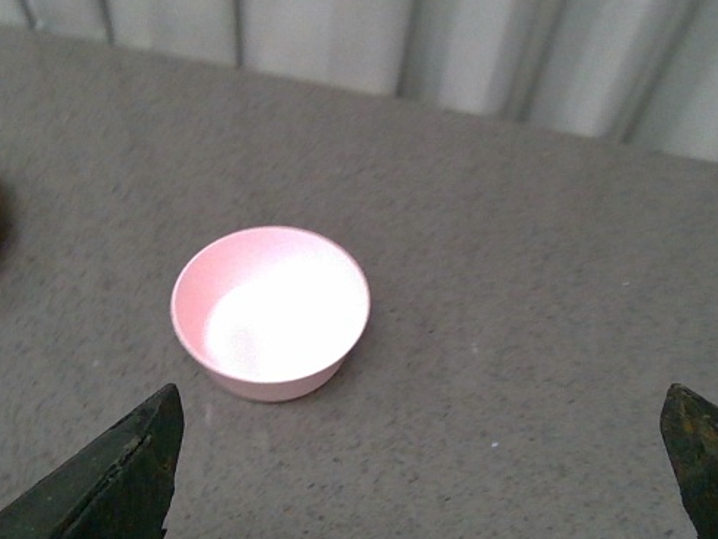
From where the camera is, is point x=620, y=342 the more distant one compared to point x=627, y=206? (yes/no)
no
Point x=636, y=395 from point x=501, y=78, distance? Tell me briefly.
Straight-line distance, point x=636, y=395 to point x=501, y=78: 0.349 metres.
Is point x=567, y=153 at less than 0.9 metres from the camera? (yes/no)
yes
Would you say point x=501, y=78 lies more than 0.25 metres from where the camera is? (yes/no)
yes
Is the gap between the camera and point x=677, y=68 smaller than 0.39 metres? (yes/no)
no
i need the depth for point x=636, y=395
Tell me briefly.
From where the picture was taken, point x=636, y=395 is about 0.392 metres away.
